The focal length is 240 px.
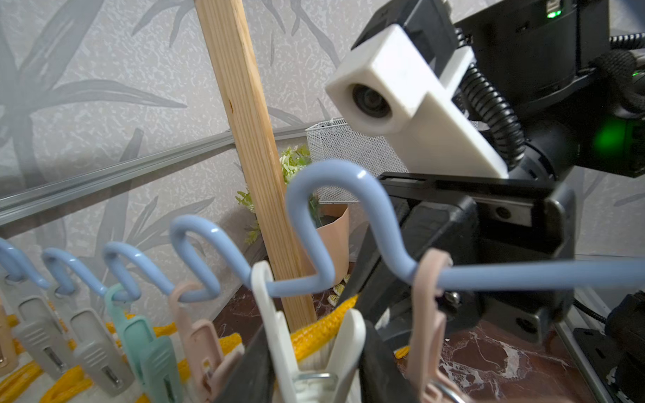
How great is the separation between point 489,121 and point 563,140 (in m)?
0.086

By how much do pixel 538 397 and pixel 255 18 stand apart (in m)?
0.893

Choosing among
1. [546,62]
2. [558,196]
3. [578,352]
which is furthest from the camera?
[578,352]

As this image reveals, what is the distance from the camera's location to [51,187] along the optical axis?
1.075 feet

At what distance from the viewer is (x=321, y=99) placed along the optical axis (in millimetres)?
626

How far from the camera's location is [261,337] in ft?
0.276

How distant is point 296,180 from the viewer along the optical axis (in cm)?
6.1

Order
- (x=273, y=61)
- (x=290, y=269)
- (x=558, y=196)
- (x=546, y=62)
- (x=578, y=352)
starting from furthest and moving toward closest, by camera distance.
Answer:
(x=273, y=61), (x=578, y=352), (x=290, y=269), (x=546, y=62), (x=558, y=196)

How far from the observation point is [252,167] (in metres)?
0.283

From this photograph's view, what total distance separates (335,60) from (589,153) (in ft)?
1.753

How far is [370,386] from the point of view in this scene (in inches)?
2.76

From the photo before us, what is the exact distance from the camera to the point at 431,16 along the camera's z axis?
0.289 feet

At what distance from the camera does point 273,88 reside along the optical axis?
65.5cm

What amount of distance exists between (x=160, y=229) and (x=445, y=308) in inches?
22.53

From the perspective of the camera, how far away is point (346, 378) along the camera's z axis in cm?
8.0

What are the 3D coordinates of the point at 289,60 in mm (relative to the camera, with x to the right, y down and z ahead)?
(-88, -344, 613)

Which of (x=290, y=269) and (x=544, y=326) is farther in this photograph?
(x=290, y=269)

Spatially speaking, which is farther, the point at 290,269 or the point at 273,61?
the point at 273,61

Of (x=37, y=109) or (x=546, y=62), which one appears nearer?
(x=546, y=62)

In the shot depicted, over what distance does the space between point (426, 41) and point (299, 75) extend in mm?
597

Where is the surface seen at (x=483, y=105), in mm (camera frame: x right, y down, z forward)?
(75, -42, 112)

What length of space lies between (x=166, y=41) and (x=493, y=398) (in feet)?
2.907

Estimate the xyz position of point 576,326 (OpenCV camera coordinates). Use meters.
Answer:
(0.449, 0.206, 0.429)
